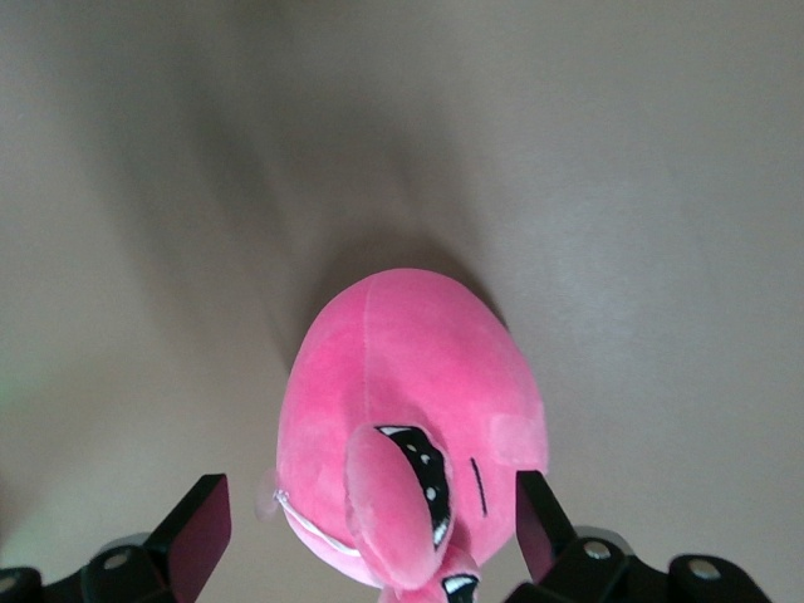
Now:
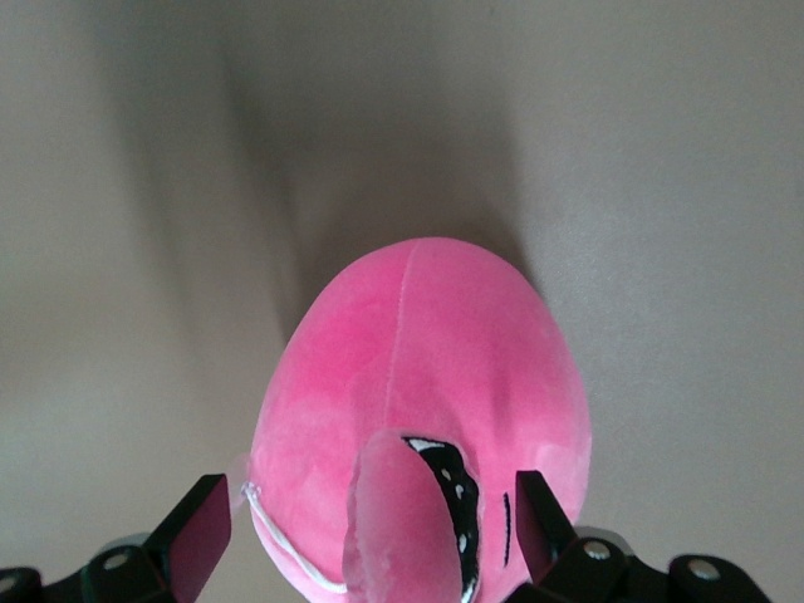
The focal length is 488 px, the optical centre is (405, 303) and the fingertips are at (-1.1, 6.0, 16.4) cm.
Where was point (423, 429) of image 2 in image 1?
[395, 420]
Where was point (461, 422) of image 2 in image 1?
[424, 410]
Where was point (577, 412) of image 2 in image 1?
[522, 386]
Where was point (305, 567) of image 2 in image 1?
[332, 543]
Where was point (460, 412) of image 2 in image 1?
[422, 403]
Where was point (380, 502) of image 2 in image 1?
[362, 472]
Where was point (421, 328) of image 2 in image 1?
[383, 345]
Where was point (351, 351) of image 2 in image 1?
[334, 372]
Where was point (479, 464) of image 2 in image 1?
[444, 439]
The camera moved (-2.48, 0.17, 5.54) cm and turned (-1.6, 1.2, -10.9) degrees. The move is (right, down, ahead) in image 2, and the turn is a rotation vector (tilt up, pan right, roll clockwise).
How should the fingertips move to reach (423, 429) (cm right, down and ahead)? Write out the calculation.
In image 1: (395, 420)
Lens distortion: small
With the camera's turn undone = (395, 420) rotated by (1.6, -1.2, 10.9) degrees = (364, 401)
Parallax in x = 364 - 423 = -59 px
Pixels from centre = 364 - 405 = -41 px
Depth = (focal length · move right - pixels from centre · move ahead) / parallax = (488 · (-2.48) - (-41) · 5.54) / (-59) = (-1210.24 - (-227.14)) / (-59) = -983.1 / (-59) = 16.7 cm
Right of the camera = (x - centre x) · depth / focal length = (423 - 405) · 16.7 / 488 = 0.6 cm
Down from the camera = (y - centre y) · depth / focal length = (429 - 303) · 16.7 / 488 = 4.3 cm
From the fingertips = (right, down, depth) - fingertips = (0.6, 4.3, 16.7) - (-1.1, 6.0, 16.4) = (1.7, -1.7, 0.3) cm
Between the fingers? maybe
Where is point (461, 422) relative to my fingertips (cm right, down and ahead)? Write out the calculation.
In image 1: (424, 410)
Lens distortion: small
With the camera's turn undone = (424, 410) rotated by (1.6, -1.2, 10.9) degrees = (395, 397)
Parallax in x = 395 - 461 = -66 px
Pixels from centre = 395 - 405 = -10 px
Depth = (focal length · move right - pixels from centre · move ahead) / parallax = (488 · (-2.48) - (-10) · 5.54) / (-66) = (-1210.24 - (-55.4)) / (-66) = -1154.84 / (-66) = 17.5 cm
Right of the camera = (x - centre x) · depth / focal length = (461 - 405) · 17.5 / 488 = 2.0 cm
Down from the camera = (y - centre y) · depth / focal length = (422 - 303) · 17.5 / 488 = 4.3 cm
From the fingertips = (right, down, depth) - fingertips = (2.0, 4.3, 17.5) - (-1.1, 6.0, 16.4) = (3.1, -1.7, 1.1) cm
Between the fingers? maybe
